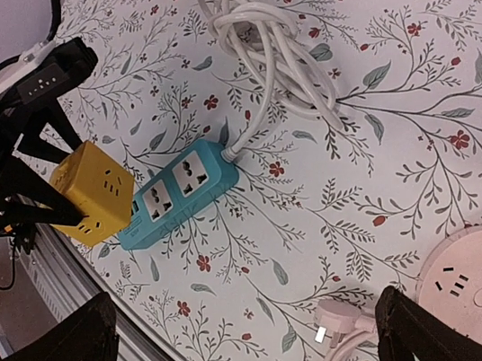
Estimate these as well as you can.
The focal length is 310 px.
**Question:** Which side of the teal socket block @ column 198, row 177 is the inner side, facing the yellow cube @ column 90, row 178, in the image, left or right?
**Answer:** left

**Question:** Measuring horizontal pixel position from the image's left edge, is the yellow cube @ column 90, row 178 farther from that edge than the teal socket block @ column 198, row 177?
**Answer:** no

